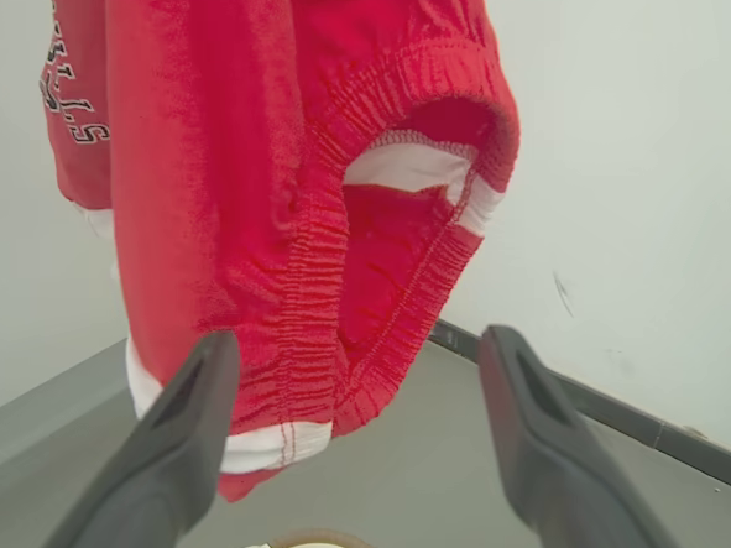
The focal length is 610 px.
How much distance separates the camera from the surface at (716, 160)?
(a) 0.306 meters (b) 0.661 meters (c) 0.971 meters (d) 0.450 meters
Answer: b
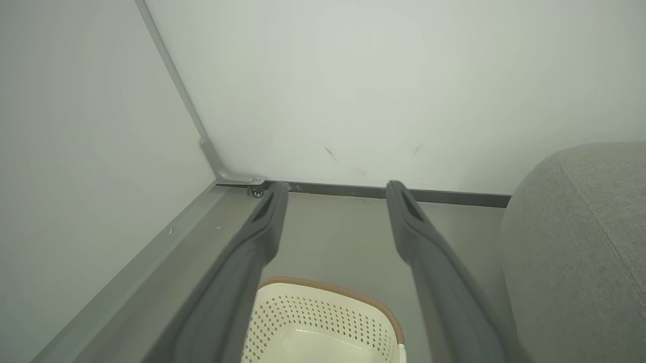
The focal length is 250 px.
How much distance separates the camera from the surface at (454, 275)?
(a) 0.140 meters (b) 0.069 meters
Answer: b
